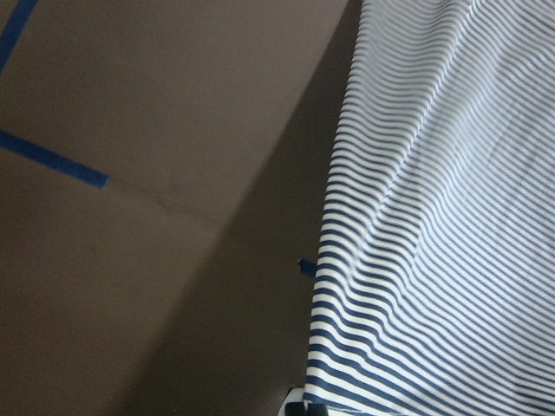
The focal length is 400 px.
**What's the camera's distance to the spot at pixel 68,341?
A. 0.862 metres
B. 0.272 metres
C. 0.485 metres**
B

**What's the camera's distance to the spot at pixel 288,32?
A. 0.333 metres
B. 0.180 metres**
A

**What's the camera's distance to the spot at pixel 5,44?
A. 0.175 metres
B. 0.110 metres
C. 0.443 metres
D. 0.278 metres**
D

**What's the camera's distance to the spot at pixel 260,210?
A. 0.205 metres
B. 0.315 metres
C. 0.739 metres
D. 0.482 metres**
B

